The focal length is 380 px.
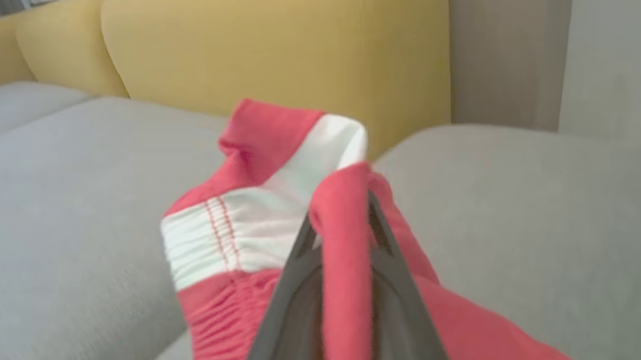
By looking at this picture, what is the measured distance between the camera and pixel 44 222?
0.61m

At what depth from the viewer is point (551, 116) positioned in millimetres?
845

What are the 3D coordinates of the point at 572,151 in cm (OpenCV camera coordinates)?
(32.6, -3.7, 46.2)

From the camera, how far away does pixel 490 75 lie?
0.79 metres

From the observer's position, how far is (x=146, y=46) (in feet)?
3.64

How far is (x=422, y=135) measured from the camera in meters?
0.62

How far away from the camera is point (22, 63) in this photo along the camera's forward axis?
2.09 meters

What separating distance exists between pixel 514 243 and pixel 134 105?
1.09 meters

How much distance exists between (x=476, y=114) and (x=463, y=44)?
165 mm

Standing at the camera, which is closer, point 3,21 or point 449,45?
point 449,45

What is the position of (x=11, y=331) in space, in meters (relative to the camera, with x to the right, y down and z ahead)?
(-0.362, 0.179, 0.452)

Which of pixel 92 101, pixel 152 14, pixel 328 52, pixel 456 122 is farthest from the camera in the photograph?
pixel 92 101

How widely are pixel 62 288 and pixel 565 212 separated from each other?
588 mm

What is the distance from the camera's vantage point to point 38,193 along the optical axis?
698 millimetres

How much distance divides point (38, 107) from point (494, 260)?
1.58 metres

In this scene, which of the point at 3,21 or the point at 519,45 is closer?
the point at 519,45

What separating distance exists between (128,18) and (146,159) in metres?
0.65

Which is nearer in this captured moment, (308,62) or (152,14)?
(308,62)

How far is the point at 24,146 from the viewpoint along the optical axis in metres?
0.96

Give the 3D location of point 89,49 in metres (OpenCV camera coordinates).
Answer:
(-0.833, -0.471, 1.374)

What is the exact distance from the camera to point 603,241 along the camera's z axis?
0.32 metres

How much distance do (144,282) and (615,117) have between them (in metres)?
1.08

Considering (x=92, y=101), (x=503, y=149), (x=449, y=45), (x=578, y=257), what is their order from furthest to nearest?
(x=92, y=101) → (x=449, y=45) → (x=503, y=149) → (x=578, y=257)
